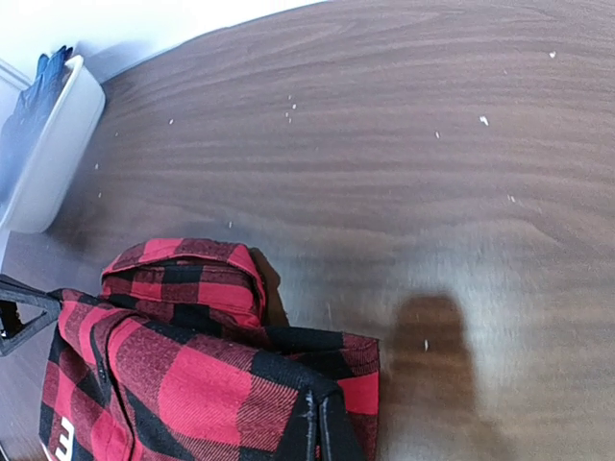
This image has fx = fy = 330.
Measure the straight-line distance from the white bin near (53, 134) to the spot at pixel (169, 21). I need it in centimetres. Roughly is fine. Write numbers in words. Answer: twenty-one centimetres
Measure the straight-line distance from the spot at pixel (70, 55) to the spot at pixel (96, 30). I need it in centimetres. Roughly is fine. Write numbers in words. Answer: six centimetres
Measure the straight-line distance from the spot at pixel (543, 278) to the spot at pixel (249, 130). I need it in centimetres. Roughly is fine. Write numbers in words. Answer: twenty-two centimetres
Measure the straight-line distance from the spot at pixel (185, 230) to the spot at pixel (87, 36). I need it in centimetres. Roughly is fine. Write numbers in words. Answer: forty-three centimetres
